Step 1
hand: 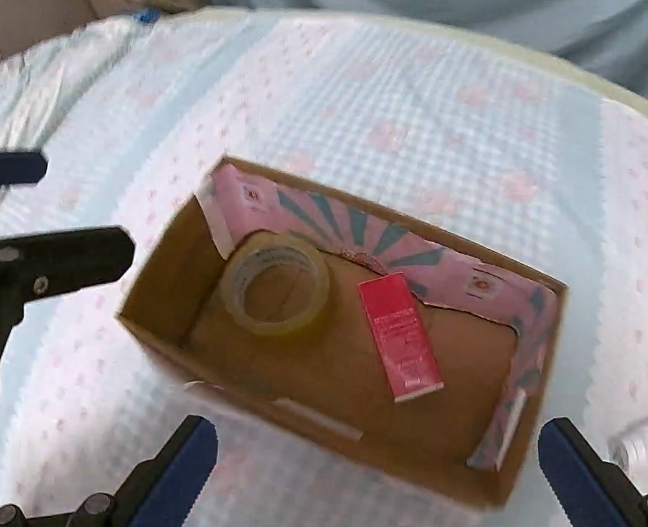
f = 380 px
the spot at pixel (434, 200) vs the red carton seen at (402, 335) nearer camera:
the red carton seen at (402, 335)
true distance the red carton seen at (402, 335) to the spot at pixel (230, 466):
18.1 centimeters
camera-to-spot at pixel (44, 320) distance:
38.0 centimeters
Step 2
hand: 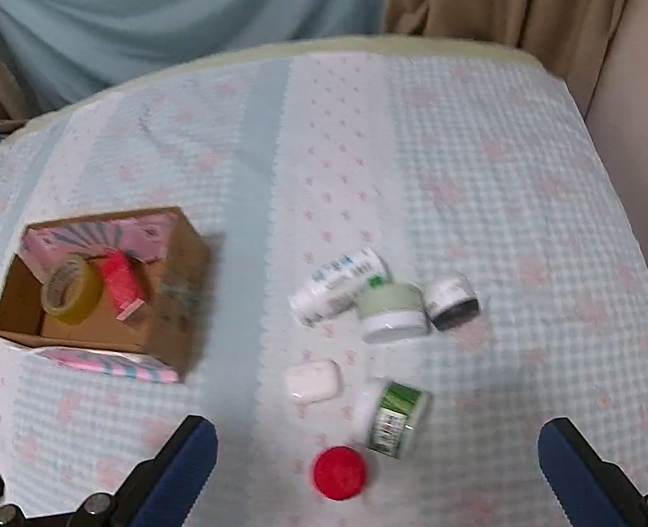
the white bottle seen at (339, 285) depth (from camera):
39.0 centimeters
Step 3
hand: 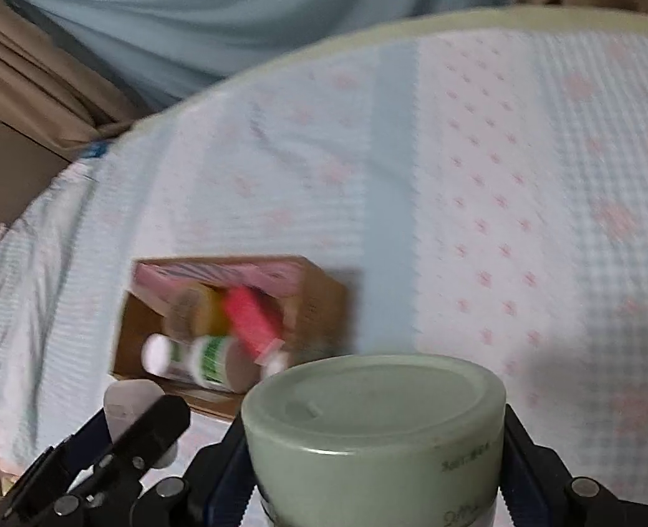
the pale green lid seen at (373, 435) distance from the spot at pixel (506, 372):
28.8 centimeters
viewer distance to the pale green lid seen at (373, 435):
7.3 centimeters
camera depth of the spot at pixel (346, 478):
6.8 centimeters
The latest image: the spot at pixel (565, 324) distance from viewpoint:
29.5 centimeters
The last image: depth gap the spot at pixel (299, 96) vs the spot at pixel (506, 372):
30.2 centimeters
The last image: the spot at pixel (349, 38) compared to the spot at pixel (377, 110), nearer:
the spot at pixel (377, 110)
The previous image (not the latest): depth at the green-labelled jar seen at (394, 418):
29.6 centimeters
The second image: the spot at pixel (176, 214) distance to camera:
39.5 centimeters
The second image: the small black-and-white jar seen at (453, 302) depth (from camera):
35.9 centimeters
